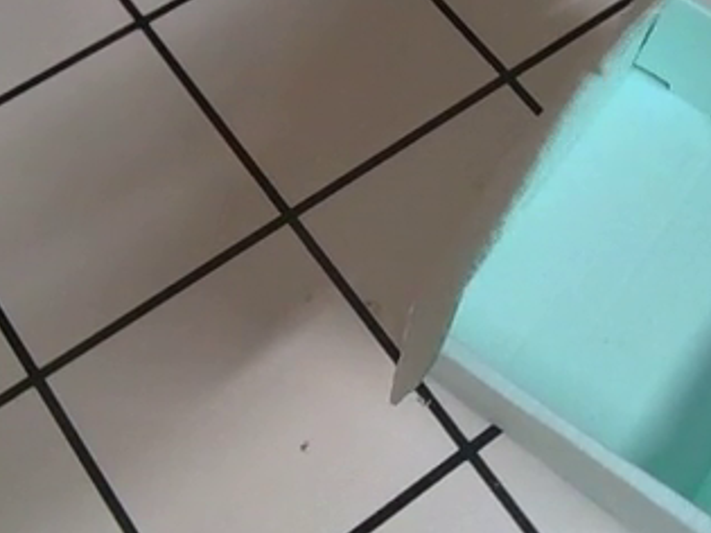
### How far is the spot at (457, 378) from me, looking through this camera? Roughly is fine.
~11 inches

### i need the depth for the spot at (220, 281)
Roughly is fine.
~12 inches

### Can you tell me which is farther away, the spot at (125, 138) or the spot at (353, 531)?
The spot at (125, 138)

